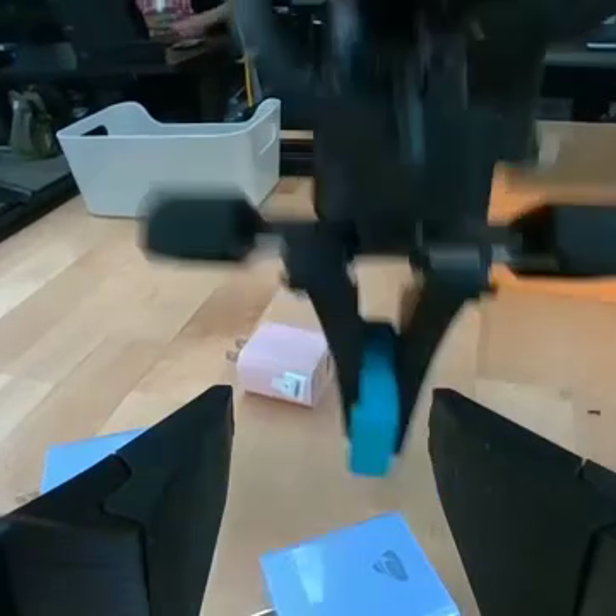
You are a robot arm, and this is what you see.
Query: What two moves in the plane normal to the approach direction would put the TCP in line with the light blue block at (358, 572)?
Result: 1.7 centimeters to the right; 9.1 centimeters down.
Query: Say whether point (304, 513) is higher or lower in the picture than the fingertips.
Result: Lower.
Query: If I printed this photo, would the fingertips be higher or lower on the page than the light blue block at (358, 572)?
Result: Higher.
